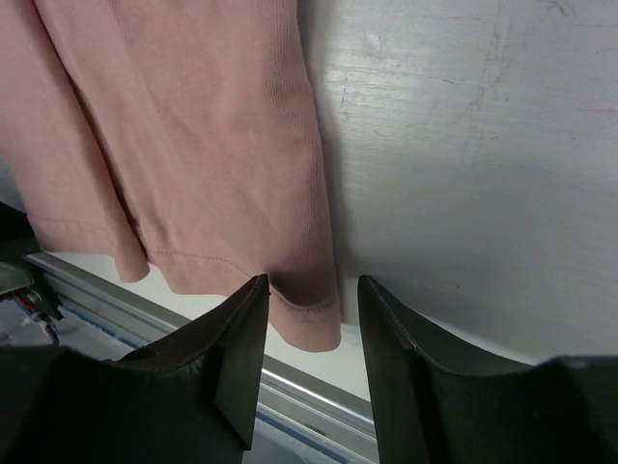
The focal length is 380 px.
camera-to-point column 0, row 364 distance: 3 cm
point column 522, row 88 z-depth: 9 cm
depth to point column 346, row 162: 12 cm
point column 136, row 154 compared to point column 173, row 77, nearer: point column 173, row 77
point column 346, row 162 to point column 136, row 154 straight line: 10 cm
estimated 3D distance, point column 293, row 396 to point column 173, row 77: 19 cm
nearest pick (point column 293, row 396, point column 176, row 79): point column 176, row 79
